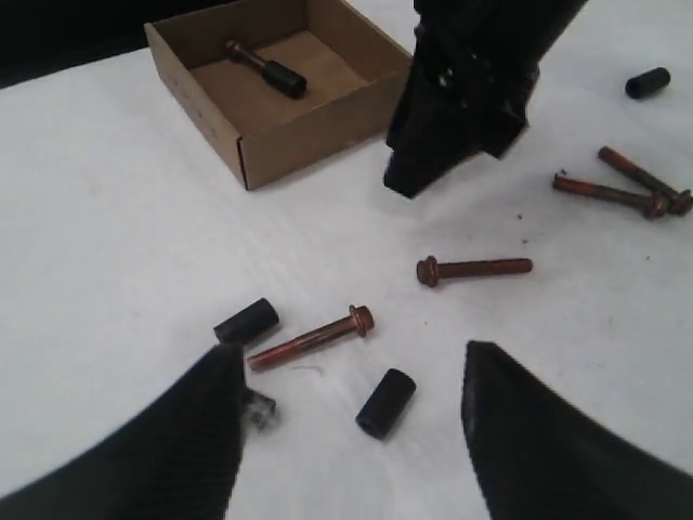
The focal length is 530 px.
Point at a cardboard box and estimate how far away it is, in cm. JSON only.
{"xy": [267, 134], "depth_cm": 34.1}
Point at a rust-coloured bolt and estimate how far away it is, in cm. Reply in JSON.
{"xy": [360, 322], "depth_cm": 29.6}
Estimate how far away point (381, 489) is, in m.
0.260
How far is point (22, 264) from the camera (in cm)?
33.1
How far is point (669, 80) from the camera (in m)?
0.452
